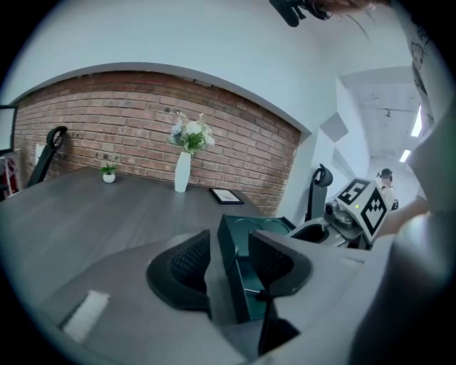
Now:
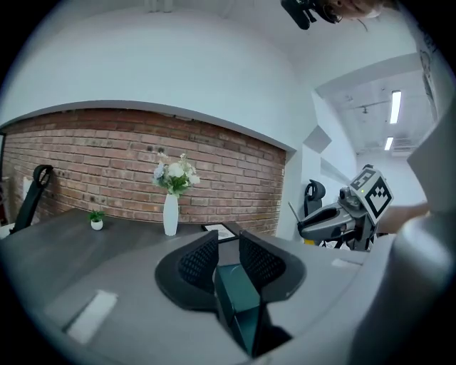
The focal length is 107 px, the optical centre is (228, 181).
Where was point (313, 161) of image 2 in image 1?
[326, 148]
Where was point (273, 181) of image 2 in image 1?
[284, 159]
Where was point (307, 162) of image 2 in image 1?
[320, 148]
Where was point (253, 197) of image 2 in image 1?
[261, 171]
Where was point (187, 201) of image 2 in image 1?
[198, 164]
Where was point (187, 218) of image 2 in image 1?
[196, 180]
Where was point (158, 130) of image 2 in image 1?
[177, 92]
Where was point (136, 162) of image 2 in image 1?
[153, 121]
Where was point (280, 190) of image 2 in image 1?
[289, 170]
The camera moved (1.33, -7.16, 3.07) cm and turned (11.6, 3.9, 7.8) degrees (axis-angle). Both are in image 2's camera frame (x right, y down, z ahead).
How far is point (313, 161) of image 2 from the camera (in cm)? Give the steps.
Match in image 1: (326, 148)
Lens distortion: too large to triangulate
Estimated depth ≈ 90.7 cm
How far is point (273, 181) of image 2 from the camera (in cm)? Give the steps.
Match in image 1: (284, 159)
Lens distortion: small
Corrected for the turn = (284, 159) rotated by (-11.6, -3.9, -7.8) degrees = (272, 175)
Parallax in y = 175 − 181 = -6 px, too small to triangulate
Estimated depth ≈ 94.8 cm
